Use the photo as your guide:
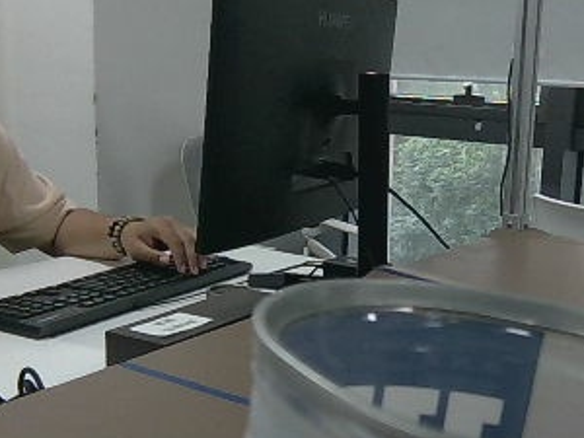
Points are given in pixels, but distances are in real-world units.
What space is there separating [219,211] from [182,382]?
0.332 m

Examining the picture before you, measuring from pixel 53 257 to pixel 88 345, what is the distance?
0.500m

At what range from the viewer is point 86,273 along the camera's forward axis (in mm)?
1447

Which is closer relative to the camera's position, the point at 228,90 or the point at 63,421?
the point at 63,421

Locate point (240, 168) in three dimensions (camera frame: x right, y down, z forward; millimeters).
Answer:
(-57, -56, 1034)

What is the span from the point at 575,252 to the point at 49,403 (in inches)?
30.59

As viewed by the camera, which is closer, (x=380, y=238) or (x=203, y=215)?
(x=203, y=215)

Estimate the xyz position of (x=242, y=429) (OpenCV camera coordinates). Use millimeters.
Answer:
(-34, 144, 620)

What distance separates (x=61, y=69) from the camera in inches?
92.77

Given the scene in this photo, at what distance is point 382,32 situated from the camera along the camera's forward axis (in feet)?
4.362

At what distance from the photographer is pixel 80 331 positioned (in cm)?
115.5

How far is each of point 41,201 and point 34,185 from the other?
2.8 cm

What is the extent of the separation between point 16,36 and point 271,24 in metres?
1.532

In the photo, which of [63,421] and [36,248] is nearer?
[63,421]

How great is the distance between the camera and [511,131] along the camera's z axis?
133.8 centimetres

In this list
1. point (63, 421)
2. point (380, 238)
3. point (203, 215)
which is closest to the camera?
point (63, 421)

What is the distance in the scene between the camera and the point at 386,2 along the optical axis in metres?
1.333

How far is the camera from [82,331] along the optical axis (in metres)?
1.155

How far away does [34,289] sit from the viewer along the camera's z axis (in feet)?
4.466

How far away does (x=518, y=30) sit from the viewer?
1.313 metres

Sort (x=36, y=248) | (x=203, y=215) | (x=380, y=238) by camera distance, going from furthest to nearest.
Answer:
(x=36, y=248), (x=380, y=238), (x=203, y=215)

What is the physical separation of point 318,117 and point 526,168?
0.362m

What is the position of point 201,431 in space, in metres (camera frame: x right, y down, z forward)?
(-0.061, 0.144, 0.616)
